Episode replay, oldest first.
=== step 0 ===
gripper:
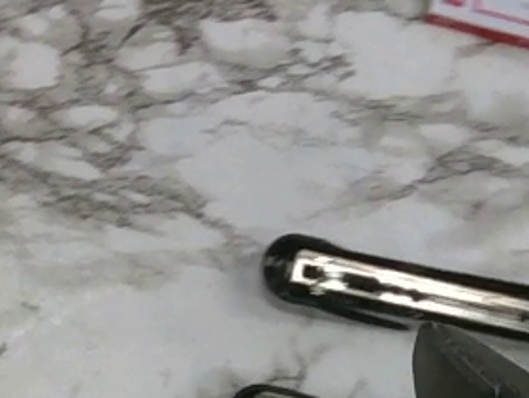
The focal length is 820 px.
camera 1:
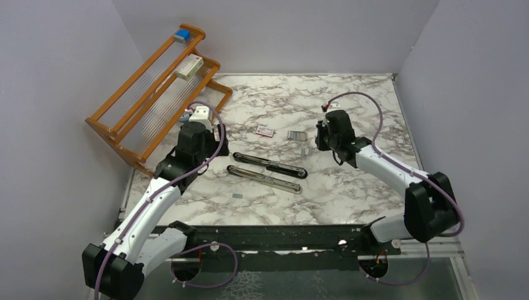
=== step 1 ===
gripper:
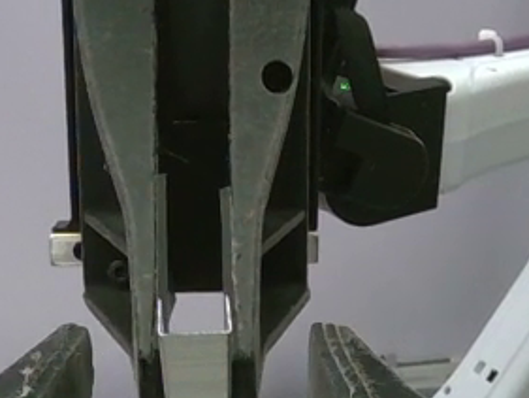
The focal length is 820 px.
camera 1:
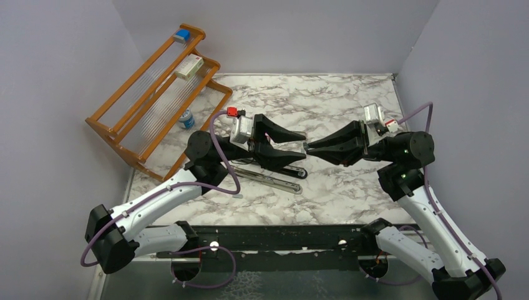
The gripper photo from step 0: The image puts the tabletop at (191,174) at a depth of 34 cm.
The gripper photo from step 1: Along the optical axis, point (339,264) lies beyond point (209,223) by 56 cm.
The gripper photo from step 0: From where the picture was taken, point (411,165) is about 36 cm away.
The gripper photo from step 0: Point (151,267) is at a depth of 33 cm.
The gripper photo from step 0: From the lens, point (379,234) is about 35 cm away.
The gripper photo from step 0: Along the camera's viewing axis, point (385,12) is 37 cm out.
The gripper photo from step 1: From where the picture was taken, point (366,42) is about 33 cm away.
